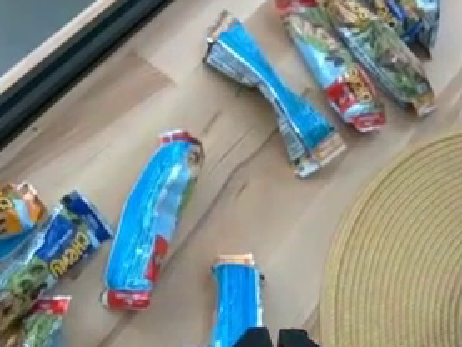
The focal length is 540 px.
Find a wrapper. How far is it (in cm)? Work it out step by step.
Pixel: (314, 144)
Endpoints: (213, 25), (325, 164)
Span in the image = √((325 - 213)² + (164 - 25)²) = 179 px
True span ≈ 13.5 cm
Depth = focal length · true span / span in the image = 540 · 13.5 / 179 = 40.7 cm
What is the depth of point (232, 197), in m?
0.376
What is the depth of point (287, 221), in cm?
37.7
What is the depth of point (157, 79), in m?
0.398
